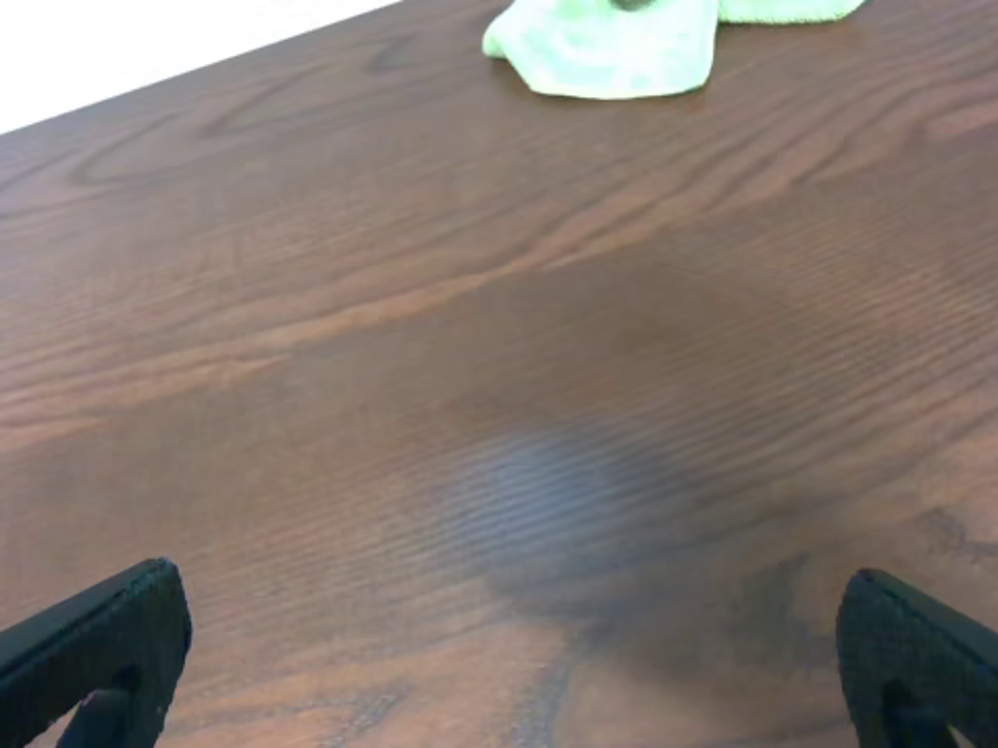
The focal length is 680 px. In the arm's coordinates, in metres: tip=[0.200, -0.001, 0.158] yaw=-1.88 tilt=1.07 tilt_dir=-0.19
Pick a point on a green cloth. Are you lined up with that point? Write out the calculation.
Green cloth: at (587, 50)
Where the gripper would land if it went straight down: below the image
Gap right in the image ≈ 0.020 m
Gap up in the image ≈ 0.404 m
Image right, in the arm's axes = (cos(yaw), sin(yaw)) = (cos(-1.88), sin(-1.88)) = (-0.304, -0.953)
Image up, in the arm's axes = (-sin(yaw), cos(yaw)) = (0.953, -0.304)
Move = gap right · image right + gap up · image up = 0.020 · (-0.304, -0.953) + 0.404 · (0.953, -0.304) = (0.379, -0.142) m
Target = tip + move = (0.200, -0.001) + (0.379, -0.142) = (0.579, -0.143) m
Distance to move = √(0.379² + (-0.142)²) = 0.405 m
Lined up (within 0.02 m)? 0.405 ≥ 0.02, so no
